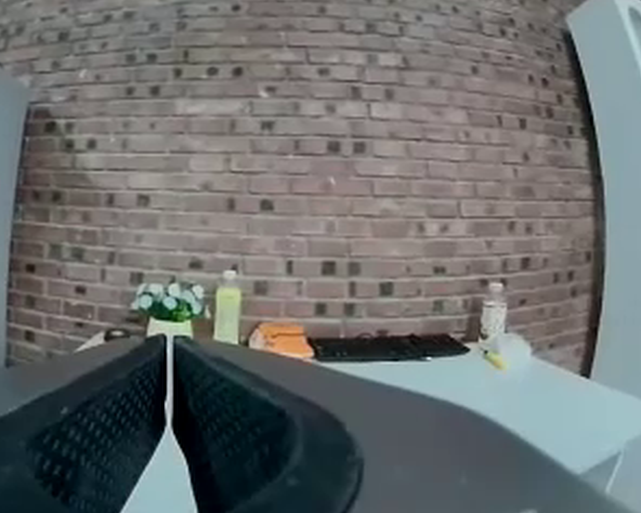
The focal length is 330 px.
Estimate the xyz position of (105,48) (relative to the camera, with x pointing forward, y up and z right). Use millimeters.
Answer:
(755, 672, -647)

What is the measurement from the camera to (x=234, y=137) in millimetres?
901

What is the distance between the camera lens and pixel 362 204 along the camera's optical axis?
1.02 meters

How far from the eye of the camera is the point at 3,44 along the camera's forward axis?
62.7 centimetres

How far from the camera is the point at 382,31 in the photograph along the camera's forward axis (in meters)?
1.01

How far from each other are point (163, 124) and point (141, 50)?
277mm

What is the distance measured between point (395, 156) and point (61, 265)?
42.73 inches

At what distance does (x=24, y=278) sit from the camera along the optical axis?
2.483ft

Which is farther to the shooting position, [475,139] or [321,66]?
[475,139]

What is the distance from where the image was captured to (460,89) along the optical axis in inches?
43.03

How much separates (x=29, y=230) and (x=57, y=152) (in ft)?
0.91

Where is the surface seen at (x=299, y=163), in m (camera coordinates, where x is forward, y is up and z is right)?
(0.958, 0.268, -0.050)

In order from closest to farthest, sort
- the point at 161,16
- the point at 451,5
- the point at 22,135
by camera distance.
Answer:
the point at 22,135, the point at 161,16, the point at 451,5

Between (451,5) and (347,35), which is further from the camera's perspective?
(451,5)

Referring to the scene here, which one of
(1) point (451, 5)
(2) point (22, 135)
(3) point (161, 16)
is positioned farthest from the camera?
(1) point (451, 5)

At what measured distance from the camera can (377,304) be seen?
1.06 meters

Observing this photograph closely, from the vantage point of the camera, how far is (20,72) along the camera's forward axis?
66.9 centimetres

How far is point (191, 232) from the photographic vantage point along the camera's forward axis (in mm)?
890

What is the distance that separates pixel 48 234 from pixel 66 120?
38.7 cm

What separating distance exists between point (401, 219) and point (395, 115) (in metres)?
0.32

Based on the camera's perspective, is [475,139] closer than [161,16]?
No

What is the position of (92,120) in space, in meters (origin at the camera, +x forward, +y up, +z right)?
(0.771, 0.411, -0.674)

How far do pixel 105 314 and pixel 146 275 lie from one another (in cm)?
18.2
